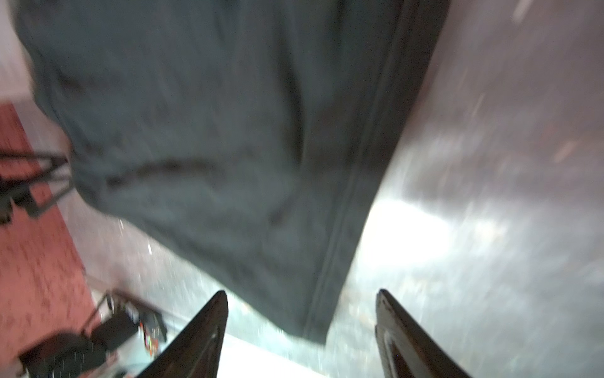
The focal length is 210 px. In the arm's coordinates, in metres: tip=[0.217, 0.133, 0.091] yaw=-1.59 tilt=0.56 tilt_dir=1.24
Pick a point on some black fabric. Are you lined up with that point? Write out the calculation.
Black fabric: pixel (229, 111)
Where the gripper would land: (350, 226)
Offset right in the picture ≈ -0.095 m
Offset up in the picture ≈ 0.078 m
Picture right, in the arm's axes = (cos(yaw), sin(yaw)) = (cos(-1.59), sin(-1.59)) = (-0.019, -1.000)
Picture up, in the arm's axes = (-sin(yaw), cos(yaw)) = (1.000, -0.019)
Move = offset right * picture right + offset up * picture up = -0.095 * (-0.019, -1.000) + 0.078 * (1.000, -0.019) = (0.080, 0.094) m
Target = tip + move = (0.217, 0.133) + (0.080, 0.094) = (0.297, 0.227) m
Length of the move = sqrt(0.080^2 + 0.094^2) = 0.123 m
Lined up (within 0.02 m)? 0.123 >= 0.02, so no
